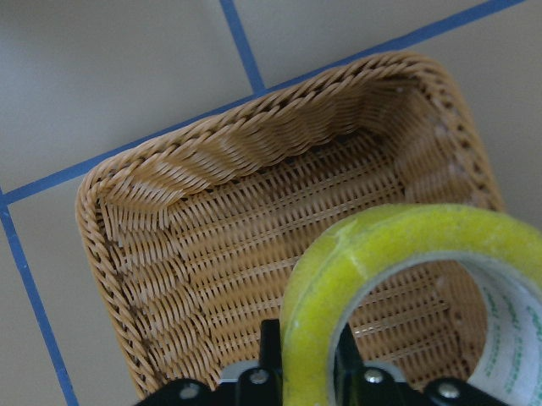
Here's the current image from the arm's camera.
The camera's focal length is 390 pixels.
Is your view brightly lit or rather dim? The view is rather dim, with soft, muted lighting.
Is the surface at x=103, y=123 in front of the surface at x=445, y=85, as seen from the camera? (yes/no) No.
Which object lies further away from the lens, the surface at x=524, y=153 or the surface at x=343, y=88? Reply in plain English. In terms of distance to the camera, between the surface at x=524, y=153 and the surface at x=343, y=88 the larger belongs to the surface at x=524, y=153.
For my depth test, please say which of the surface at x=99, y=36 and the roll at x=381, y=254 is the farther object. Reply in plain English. Of the surface at x=99, y=36 and the roll at x=381, y=254, the camera is farther from the surface at x=99, y=36.
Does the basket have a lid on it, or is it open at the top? Open at the top
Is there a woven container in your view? Yes, a woven wicker basket is in view.
